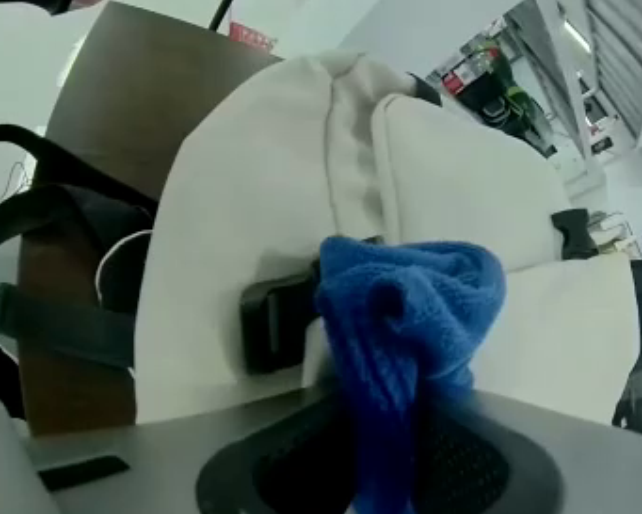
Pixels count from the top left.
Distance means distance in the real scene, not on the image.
(1) Checking: how far is pixel 304,14 from pixel 386,74?
Solution: 57.0 centimetres.
(2) Order pixel 531,46 and pixel 386,74 by distance to the camera: which is closest?
Solution: Pixel 386,74.
(3) Work out whether pixel 304,14 or pixel 345,19 is the more distant one.
Solution: Pixel 304,14.
(4) 9 centimetres: is pixel 149,121 farther than that from the camera? (yes/no)
Solution: Yes.
(5) What's the length of the vector from pixel 501,121 to pixel 313,12?
Solution: 102.4 centimetres.
(6) what is distance of pixel 501,121 to the camera
Solution: 104.1 centimetres.
